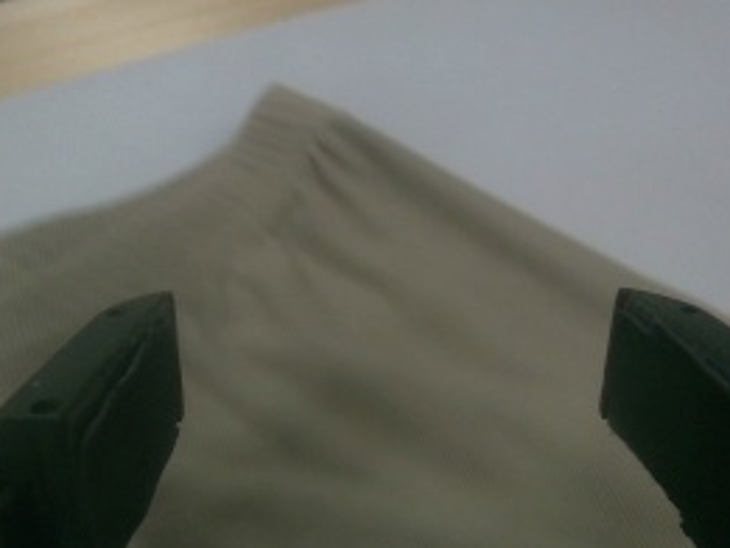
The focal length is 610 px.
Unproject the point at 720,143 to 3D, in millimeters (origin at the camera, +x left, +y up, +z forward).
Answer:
(-139, 51, 246)

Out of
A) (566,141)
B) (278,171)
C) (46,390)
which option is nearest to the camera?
(46,390)

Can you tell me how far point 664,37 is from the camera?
0.293 metres

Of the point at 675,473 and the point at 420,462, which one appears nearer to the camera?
the point at 675,473

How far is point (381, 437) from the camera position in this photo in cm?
15.0

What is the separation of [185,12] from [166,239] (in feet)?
0.571

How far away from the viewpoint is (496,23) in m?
0.283

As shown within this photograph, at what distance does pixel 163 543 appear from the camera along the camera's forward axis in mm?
128

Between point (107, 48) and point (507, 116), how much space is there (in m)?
0.180

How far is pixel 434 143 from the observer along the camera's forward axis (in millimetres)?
224

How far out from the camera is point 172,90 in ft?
0.735

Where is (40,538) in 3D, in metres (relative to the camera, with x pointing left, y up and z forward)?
(0.035, -0.028, 0.062)

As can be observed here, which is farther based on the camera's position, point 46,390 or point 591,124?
point 591,124

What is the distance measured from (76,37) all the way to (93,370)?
257 mm

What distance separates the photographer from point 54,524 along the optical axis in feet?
0.203

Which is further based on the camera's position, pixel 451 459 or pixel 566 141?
pixel 566 141

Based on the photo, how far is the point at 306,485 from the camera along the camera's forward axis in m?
0.140

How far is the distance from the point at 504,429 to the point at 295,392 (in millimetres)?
54

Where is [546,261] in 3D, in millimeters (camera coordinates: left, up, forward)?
(-56, 4, 192)

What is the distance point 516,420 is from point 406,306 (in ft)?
0.140

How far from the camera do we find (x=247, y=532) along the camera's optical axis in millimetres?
132

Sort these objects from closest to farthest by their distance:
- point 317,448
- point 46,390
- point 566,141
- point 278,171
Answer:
1. point 46,390
2. point 317,448
3. point 278,171
4. point 566,141

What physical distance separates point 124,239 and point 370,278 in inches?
2.86
